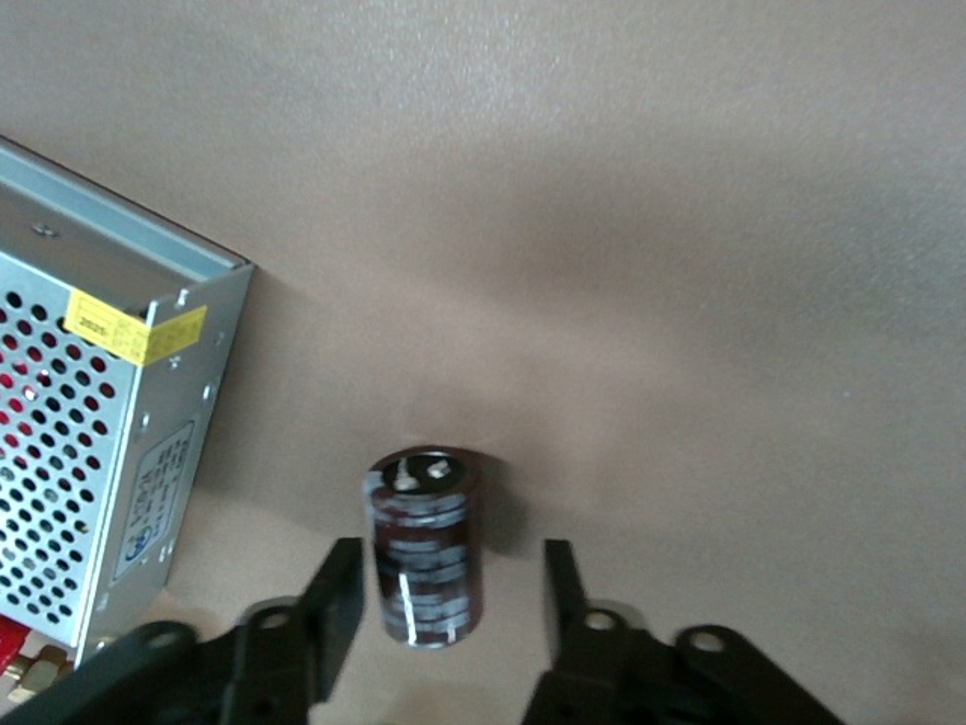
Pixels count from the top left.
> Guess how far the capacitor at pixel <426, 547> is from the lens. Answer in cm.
14.3 cm.
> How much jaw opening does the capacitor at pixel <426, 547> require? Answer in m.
That'd be about 0.028 m.
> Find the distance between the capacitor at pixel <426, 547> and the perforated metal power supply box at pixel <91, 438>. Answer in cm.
Straight line: 8.2 cm.
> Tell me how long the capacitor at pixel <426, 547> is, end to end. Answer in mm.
It's 52 mm long.
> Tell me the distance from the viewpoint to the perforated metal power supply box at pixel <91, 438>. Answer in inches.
Around 5.3 in.
